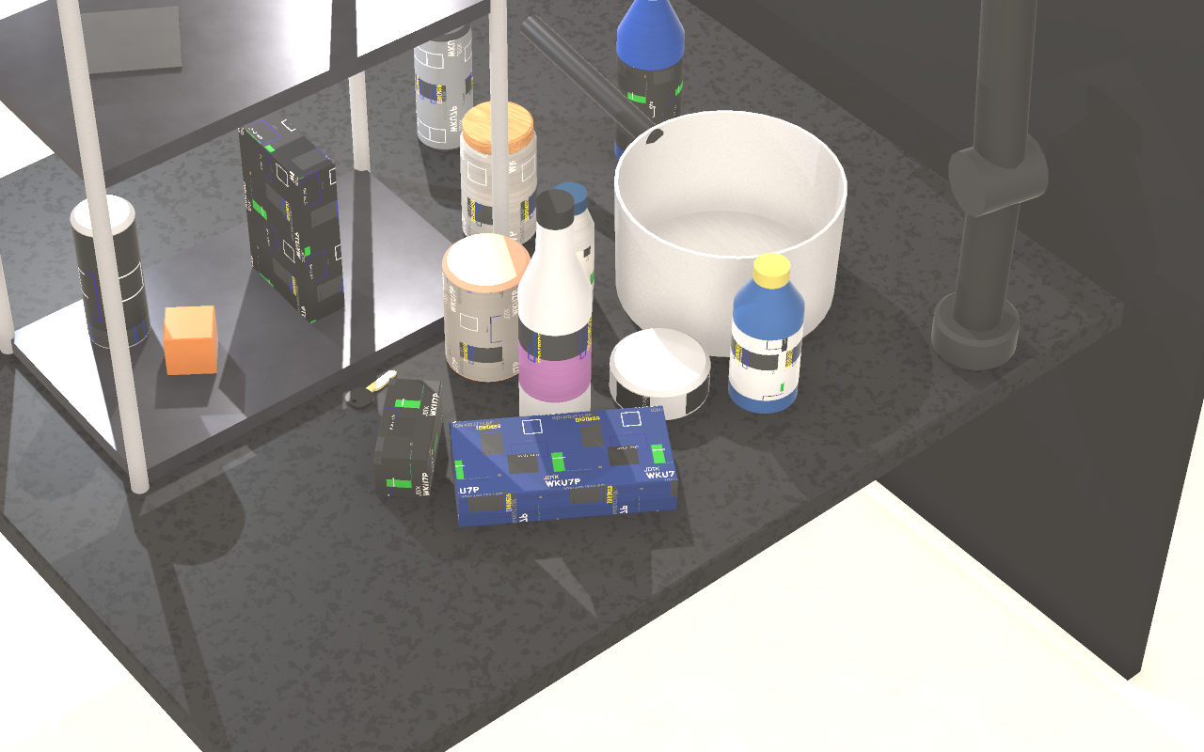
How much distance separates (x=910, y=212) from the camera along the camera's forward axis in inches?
97.42

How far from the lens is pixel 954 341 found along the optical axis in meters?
2.305

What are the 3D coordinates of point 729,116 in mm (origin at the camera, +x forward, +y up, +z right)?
(2395, 230, 113)

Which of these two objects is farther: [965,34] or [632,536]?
[965,34]

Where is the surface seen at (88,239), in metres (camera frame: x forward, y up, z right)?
(2.216, 0.112, -0.420)

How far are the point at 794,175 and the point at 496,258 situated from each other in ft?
1.031

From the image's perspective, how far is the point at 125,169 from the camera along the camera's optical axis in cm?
200.0

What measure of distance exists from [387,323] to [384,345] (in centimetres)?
2.7

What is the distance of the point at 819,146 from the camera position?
93.09 inches

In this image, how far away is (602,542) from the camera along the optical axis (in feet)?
7.123

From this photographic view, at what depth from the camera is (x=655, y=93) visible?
96.53 inches

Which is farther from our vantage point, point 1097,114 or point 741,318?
point 1097,114

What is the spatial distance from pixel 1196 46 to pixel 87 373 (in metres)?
0.996

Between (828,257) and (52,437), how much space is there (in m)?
0.671

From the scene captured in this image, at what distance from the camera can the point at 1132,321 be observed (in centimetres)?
258.9

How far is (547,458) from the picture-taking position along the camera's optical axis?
2189mm

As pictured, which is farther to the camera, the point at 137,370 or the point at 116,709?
the point at 116,709
